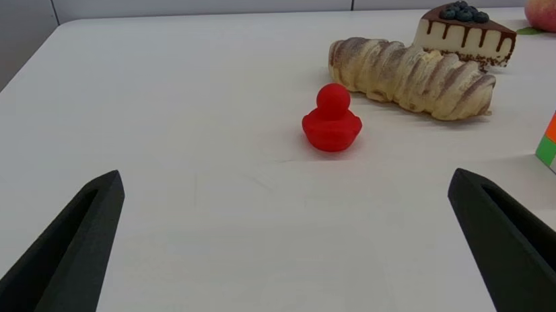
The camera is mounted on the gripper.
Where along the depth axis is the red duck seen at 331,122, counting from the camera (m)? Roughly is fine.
0.33 m.
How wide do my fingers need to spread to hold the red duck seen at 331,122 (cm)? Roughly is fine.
4 cm.
